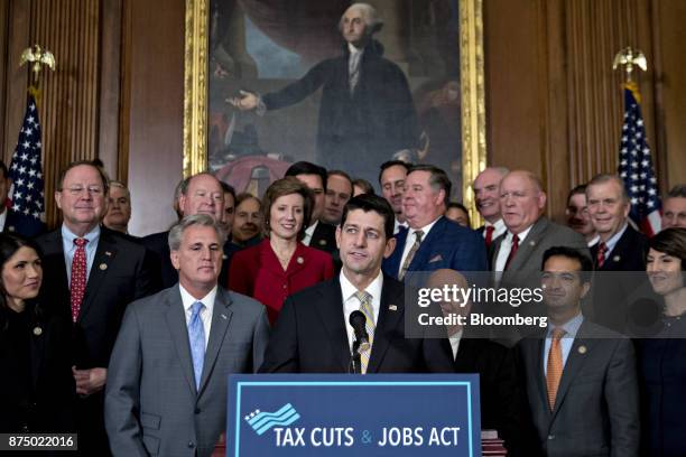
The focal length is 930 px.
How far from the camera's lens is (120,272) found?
15.7 ft

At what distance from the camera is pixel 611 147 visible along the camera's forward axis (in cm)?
830

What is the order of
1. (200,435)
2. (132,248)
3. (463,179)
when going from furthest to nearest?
(463,179), (132,248), (200,435)

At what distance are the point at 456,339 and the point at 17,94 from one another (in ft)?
17.1

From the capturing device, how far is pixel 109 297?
474cm

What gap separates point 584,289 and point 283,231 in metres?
1.61

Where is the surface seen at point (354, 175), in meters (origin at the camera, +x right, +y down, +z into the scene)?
(0.10, -0.47, 8.24)

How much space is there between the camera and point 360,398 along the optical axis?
2.87 metres

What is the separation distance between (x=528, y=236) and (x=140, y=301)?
235 cm

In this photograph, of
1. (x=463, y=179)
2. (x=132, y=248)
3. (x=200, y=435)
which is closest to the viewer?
(x=200, y=435)

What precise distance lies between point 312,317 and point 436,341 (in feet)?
1.73

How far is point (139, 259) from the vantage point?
16.0 ft

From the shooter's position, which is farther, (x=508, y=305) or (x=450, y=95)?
(x=450, y=95)

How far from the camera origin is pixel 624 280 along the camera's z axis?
5332 millimetres

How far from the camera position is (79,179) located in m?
4.87

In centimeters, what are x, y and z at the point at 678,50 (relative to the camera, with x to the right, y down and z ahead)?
(305, -161, 843)

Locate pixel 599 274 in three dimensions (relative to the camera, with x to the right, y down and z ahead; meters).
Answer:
(1.50, 0.27, 5.43)

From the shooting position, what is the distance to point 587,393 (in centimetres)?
438

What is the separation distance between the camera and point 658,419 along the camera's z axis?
4359 millimetres

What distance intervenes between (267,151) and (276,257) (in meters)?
3.48

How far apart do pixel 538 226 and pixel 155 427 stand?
8.56 feet

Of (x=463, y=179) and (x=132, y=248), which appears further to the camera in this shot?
(x=463, y=179)

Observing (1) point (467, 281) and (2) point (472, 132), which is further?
(2) point (472, 132)
